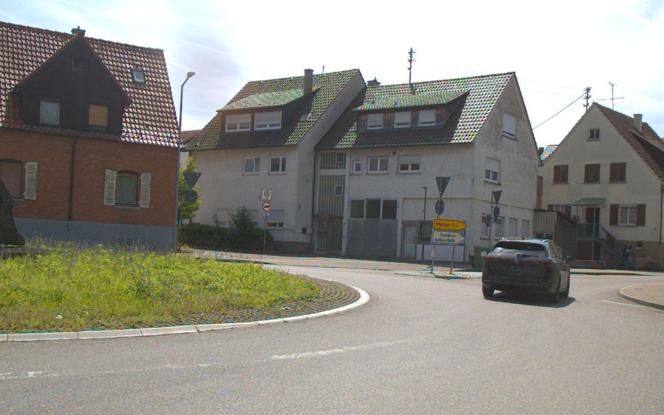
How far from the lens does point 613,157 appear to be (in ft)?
161

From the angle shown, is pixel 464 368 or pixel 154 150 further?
pixel 154 150

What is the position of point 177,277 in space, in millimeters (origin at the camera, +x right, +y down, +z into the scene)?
(-2826, 1230, 13654)

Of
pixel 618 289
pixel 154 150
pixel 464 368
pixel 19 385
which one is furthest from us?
pixel 154 150

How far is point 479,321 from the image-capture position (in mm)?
12256

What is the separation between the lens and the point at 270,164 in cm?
4606

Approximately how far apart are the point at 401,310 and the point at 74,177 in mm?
22915

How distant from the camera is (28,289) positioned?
11217 mm

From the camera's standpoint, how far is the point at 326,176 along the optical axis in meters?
45.8

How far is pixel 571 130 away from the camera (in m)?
51.0

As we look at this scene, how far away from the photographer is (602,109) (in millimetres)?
50036

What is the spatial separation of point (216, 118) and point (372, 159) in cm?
1342

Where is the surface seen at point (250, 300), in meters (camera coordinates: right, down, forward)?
(-1.33, 1.44, 12.05)

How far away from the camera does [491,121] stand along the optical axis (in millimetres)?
41771

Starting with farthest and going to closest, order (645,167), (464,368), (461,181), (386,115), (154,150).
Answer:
(645,167), (386,115), (461,181), (154,150), (464,368)

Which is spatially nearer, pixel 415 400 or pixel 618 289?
pixel 415 400

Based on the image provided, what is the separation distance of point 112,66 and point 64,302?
27446mm

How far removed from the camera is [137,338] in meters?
9.20

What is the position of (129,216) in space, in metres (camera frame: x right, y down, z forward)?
(-9.07, 0.39, 33.33)

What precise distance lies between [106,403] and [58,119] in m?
28.2

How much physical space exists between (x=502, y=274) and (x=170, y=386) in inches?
452

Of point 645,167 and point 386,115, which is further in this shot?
point 645,167

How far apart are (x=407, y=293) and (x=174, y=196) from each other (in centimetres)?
1998
